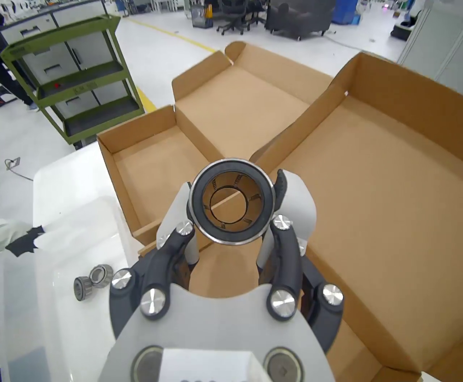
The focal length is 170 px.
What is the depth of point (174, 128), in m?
0.506
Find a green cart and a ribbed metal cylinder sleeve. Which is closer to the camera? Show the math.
Green cart: at (72, 72), depth ~ 124.2 cm
Ribbed metal cylinder sleeve: at (197, 197), depth ~ 10.4 cm
Compare the depths: 10.4 < 124.2
Answer: ribbed metal cylinder sleeve
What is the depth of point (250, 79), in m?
0.428
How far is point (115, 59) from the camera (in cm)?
129.5
